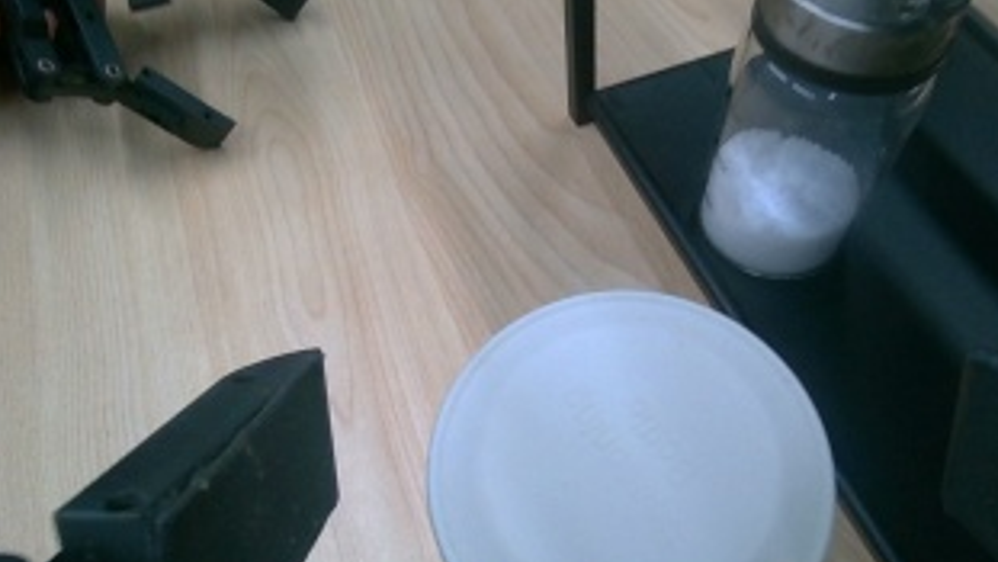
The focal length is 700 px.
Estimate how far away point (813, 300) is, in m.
0.270
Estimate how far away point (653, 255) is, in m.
0.294
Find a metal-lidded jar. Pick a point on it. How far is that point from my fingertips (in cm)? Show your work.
Where the fingertips would meet: at (625, 369), depth ≈ 11.2 cm
Metal-lidded jar: at (861, 1), depth ≈ 18.6 cm
Ahead = object depth - fingertip depth = 18.6 - 11.2 = 7.4 cm
Right of the fingertips ≈ 6.9 cm
Down from the fingertips ≈ -9.4 cm
Straight-line distance = √(ahead² + right² + down²) = √(7.4² + 6.9² + (-9.4)²) = 13.8 cm
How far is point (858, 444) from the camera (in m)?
0.241
